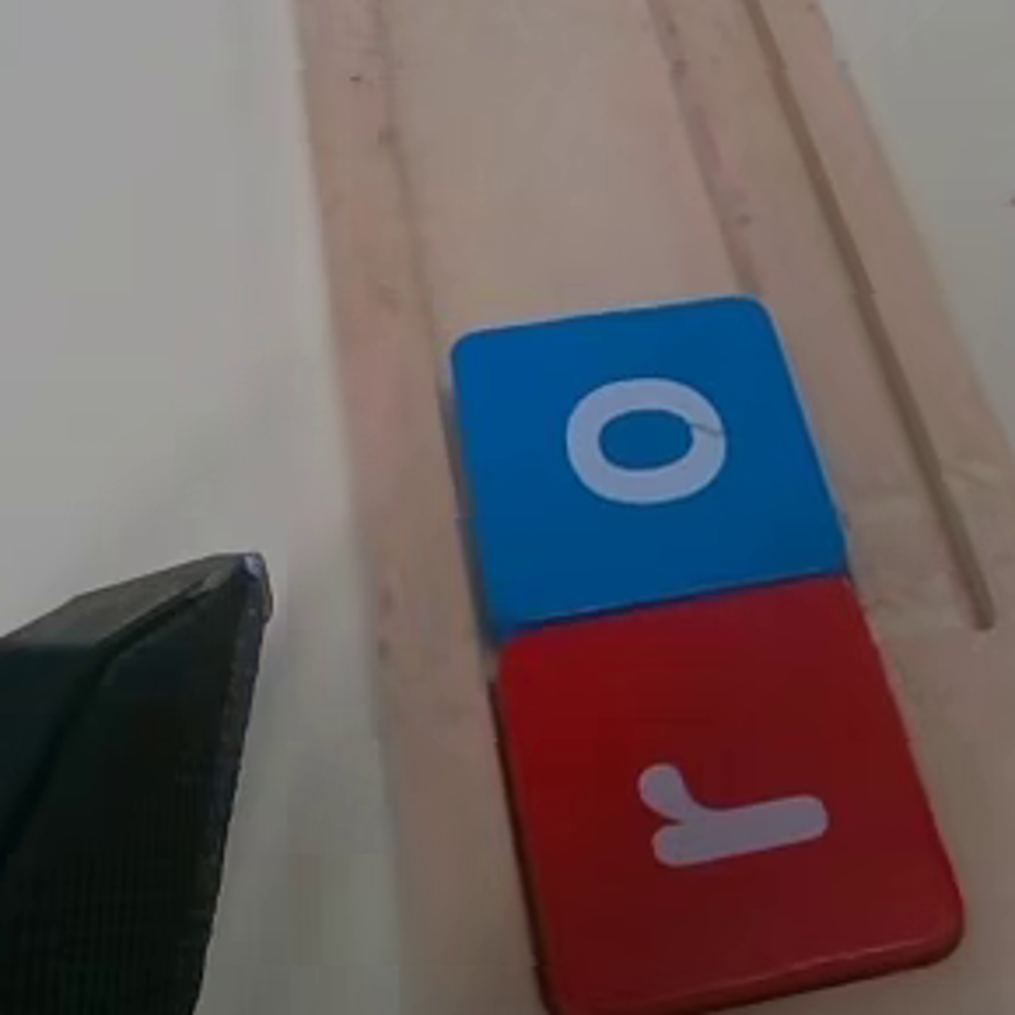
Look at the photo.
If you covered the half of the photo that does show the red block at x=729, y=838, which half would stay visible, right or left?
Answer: left
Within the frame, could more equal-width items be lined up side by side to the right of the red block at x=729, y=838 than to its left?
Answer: no
